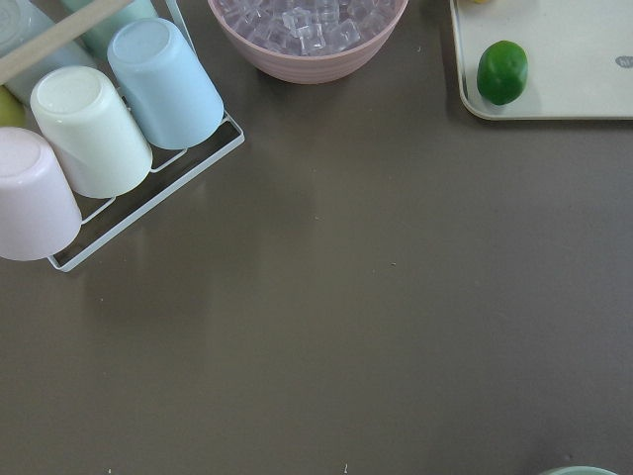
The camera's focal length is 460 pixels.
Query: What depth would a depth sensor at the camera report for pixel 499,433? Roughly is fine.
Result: Approximately 42 centimetres
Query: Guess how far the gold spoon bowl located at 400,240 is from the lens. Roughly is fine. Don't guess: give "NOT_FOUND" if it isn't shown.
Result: NOT_FOUND
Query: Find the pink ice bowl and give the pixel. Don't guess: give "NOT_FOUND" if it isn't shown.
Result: 308,41
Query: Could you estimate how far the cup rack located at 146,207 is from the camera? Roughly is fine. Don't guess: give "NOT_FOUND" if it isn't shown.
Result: Approximately 47 centimetres
